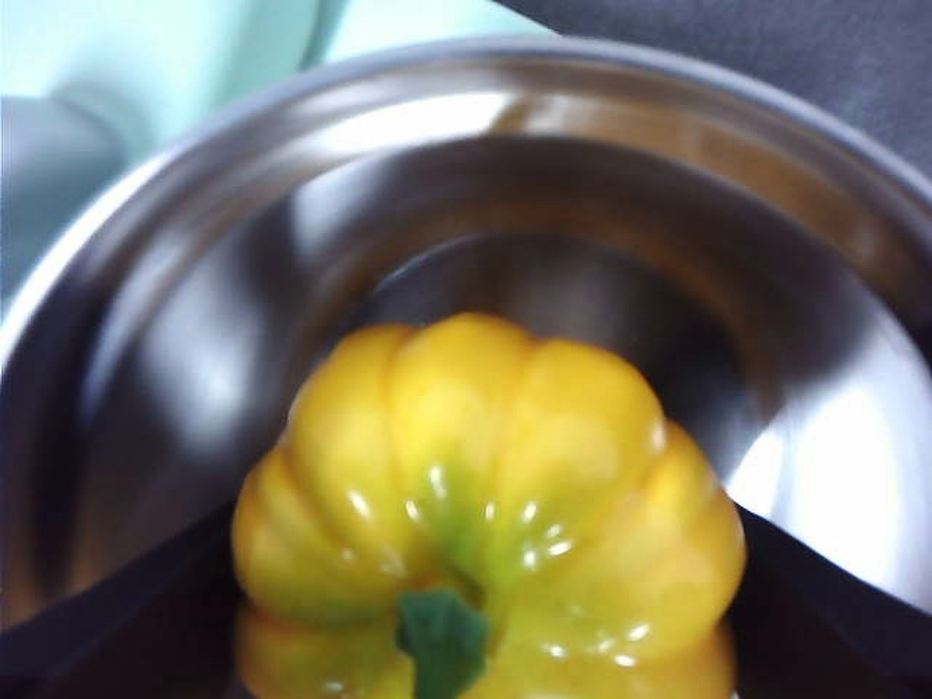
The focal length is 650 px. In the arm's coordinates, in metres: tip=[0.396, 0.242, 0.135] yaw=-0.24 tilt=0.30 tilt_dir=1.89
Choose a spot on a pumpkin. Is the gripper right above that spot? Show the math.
Pumpkin: at (488, 495)
Going straight down, the gripper lands at: (482, 505)
Gap right in the picture ≈ 0.006 m
Gap up in the picture ≈ 0.016 m
Picture right, in the arm's axes = (cos(yaw), sin(yaw)) = (cos(-0.24), sin(-0.24)) = (0.971, -0.238)
Picture up, in the arm's axes = (-sin(yaw), cos(yaw)) = (0.238, 0.971)
Move = gap right × picture right + gap up × picture up = 0.006 × (0.971, -0.238) + 0.016 × (0.238, 0.971) = (0.010, 0.014) m
Target = tip + move = (0.396, 0.242) + (0.010, 0.014) = (0.406, 0.256) m
Distance to move = √(0.010² + 0.014²) = 0.017 m
Lined up (within 0.02 m)? 0.017 < 0.02, so yes
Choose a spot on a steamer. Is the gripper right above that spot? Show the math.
Steamer: at (481, 176)
Going straight down, the gripper lands at: (482, 505)
Gap right in the picture ≈ -0.003 m
Gap up in the picture ≈ 0.061 m
Picture right, in the arm's axes = (cos(yaw), sin(yaw)) = (cos(-0.24), sin(-0.24)) = (0.971, -0.238)
Picture up, in the arm's axes = (-sin(yaw), cos(yaw)) = (0.238, 0.971)
Move = gap right × picture right + gap up × picture up = -0.003 × (0.971, -0.238) + 0.061 × (0.238, 0.971) = (0.012, 0.060) m
Target = tip + move = (0.396, 0.242) + (0.012, 0.060) = (0.408, 0.302) m
Distance to move = √(0.012² + 0.060²) = 0.061 m
Lined up (within 0.02 m)? 0.061 ≥ 0.02, so no
